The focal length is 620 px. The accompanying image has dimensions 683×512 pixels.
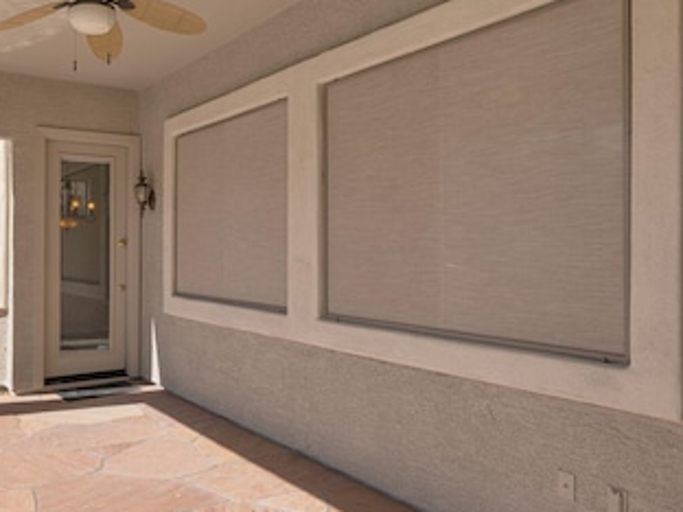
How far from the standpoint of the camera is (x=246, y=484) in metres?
3.72

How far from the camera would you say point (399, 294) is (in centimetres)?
363

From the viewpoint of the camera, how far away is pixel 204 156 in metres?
5.23

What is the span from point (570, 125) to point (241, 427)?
3.23m

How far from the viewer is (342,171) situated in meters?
3.94

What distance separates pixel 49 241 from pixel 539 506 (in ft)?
15.6

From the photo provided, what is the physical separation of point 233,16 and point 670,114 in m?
2.94

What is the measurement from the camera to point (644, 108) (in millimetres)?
2625

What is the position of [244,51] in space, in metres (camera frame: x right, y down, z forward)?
(-0.78, -1.60, 4.75)

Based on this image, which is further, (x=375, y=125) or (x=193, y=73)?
(x=193, y=73)

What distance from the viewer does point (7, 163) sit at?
5.53 m

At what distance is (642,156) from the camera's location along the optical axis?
264 centimetres

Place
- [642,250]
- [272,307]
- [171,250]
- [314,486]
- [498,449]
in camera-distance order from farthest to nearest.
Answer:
[171,250]
[272,307]
[314,486]
[498,449]
[642,250]

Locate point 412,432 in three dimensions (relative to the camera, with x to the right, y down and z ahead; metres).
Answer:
(0.35, 0.96, 3.56)

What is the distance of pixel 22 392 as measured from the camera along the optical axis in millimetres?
5444

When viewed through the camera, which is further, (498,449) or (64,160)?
(64,160)

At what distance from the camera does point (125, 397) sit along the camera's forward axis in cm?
549

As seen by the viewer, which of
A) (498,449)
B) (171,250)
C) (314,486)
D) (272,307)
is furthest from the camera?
(171,250)

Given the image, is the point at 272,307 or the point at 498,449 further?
the point at 272,307

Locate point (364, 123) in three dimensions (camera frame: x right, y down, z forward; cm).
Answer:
(11, -79, 378)

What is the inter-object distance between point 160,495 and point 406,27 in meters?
2.95

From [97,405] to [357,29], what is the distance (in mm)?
3738

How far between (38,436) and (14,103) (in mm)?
3049
